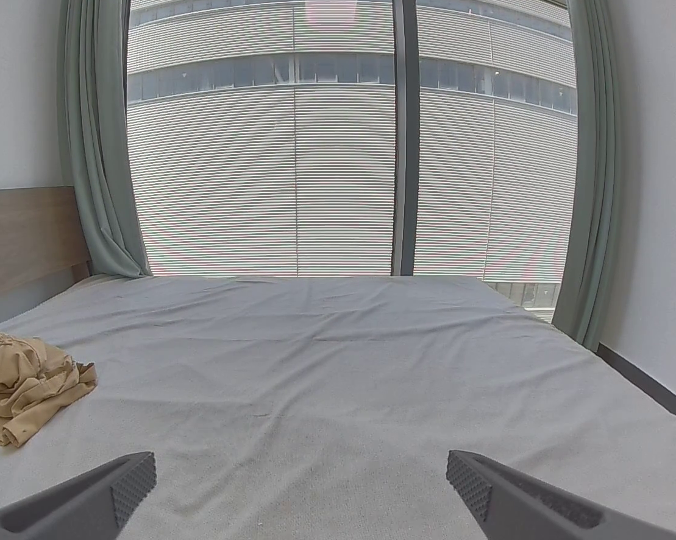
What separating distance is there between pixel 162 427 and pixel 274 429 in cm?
19.4

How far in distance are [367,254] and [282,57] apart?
1059mm

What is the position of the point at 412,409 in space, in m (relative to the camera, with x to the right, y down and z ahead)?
(0.138, 0.244, 0.526)

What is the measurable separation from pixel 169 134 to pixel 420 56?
1244 millimetres

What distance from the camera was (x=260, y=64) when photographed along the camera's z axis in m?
1.346

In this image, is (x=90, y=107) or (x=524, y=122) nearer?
(x=90, y=107)

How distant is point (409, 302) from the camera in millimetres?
1114

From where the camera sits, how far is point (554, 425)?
46.4 cm

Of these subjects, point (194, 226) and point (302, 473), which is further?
point (194, 226)

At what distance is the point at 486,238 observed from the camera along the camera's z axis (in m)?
1.517

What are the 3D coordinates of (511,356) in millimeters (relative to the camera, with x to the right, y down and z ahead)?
(436, 206, 725)

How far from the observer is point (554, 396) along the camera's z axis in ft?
1.805

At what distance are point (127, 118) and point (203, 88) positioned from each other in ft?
1.362

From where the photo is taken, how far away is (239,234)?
1.493 metres

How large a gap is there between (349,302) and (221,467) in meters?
0.769

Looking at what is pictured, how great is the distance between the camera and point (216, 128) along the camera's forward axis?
4.521 feet

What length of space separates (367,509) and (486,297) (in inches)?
40.95

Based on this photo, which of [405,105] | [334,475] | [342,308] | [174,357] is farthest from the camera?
[405,105]

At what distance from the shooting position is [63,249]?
3.762 ft

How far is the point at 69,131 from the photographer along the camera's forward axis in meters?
1.110

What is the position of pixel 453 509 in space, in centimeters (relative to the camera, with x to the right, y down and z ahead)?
(15.2, 29.0, 31.8)

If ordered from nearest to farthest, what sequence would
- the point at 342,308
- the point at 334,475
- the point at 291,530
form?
the point at 291,530
the point at 334,475
the point at 342,308

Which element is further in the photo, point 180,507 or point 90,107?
point 90,107
